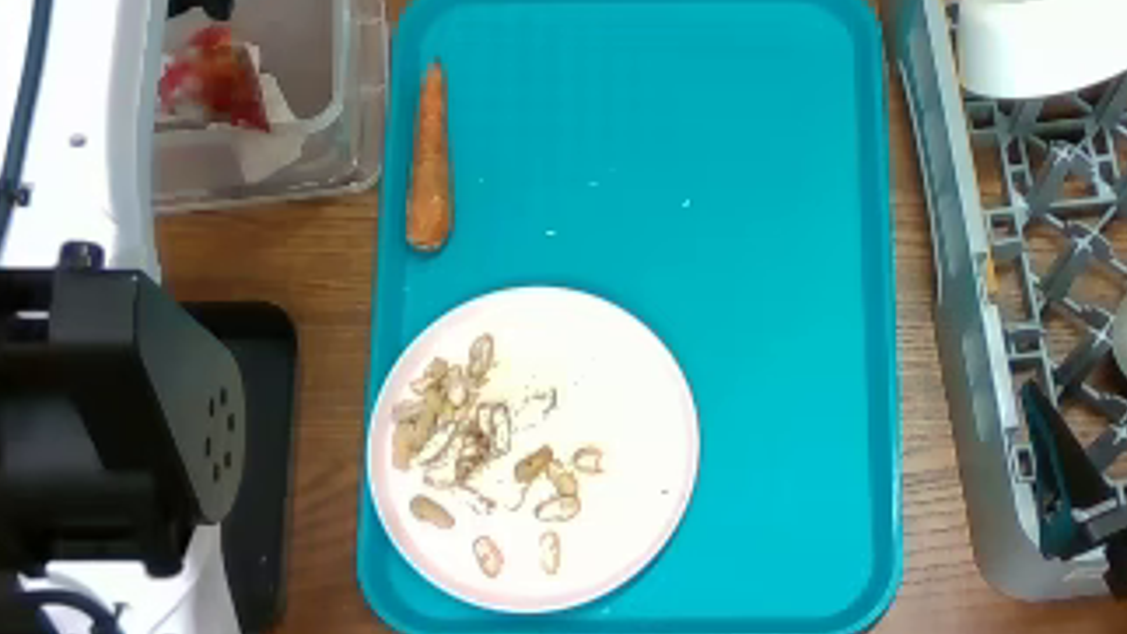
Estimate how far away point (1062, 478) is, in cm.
69.4
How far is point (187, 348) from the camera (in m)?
0.51
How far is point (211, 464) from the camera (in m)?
0.54
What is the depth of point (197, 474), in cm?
52.4
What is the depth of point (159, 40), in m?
0.55
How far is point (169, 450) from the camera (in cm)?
50.3
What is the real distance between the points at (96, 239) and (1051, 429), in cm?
42.2
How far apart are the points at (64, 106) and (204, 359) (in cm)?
9.4
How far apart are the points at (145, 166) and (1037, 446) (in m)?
0.42
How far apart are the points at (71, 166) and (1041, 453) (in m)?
0.45
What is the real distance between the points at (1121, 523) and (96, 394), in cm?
42.3
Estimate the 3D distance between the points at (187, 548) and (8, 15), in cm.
18.8
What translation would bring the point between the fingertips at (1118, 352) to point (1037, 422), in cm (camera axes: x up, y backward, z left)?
-3.0, 2.2, 4.3
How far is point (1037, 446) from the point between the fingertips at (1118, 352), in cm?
6.0
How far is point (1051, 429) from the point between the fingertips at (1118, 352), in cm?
6.1
